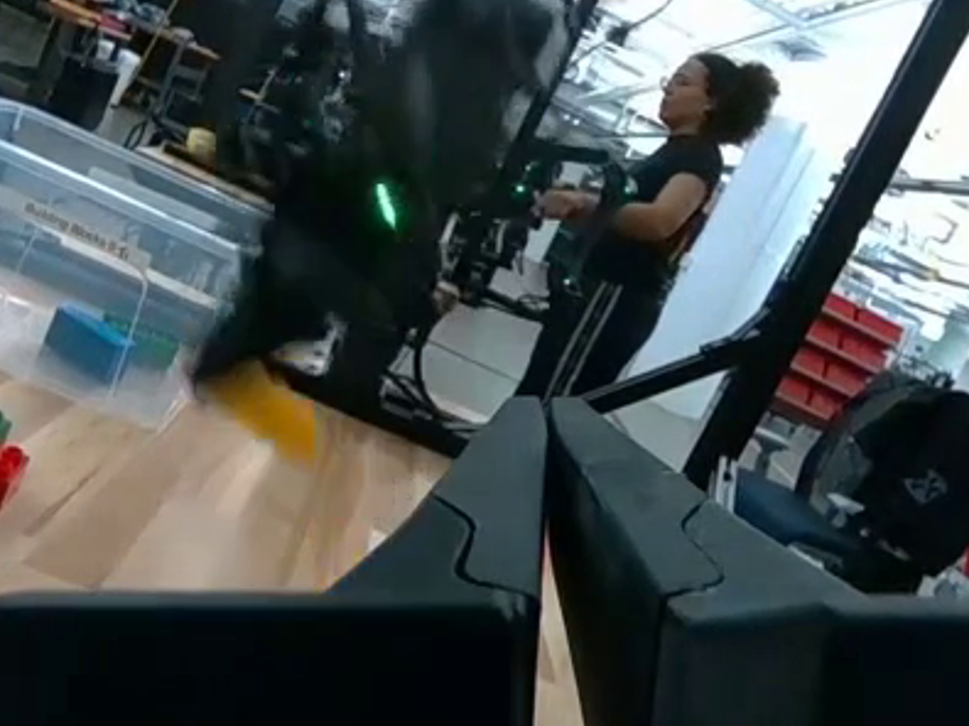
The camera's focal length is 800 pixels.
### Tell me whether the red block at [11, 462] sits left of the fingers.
Yes.

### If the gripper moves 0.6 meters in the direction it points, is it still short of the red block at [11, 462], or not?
No.

